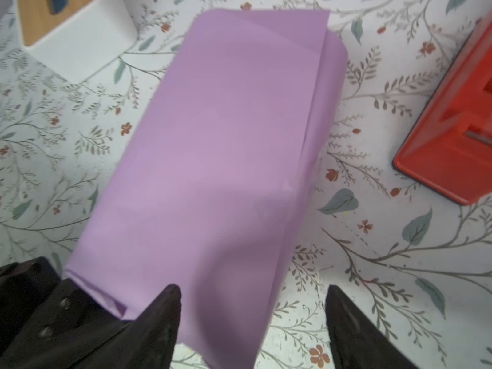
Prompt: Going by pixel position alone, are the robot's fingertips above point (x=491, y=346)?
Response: Yes.

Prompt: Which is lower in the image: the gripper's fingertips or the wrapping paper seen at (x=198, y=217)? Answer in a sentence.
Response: The gripper's fingertips are lower in the image.

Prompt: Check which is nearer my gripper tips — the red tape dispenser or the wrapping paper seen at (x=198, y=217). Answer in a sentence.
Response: The closer one is the wrapping paper.

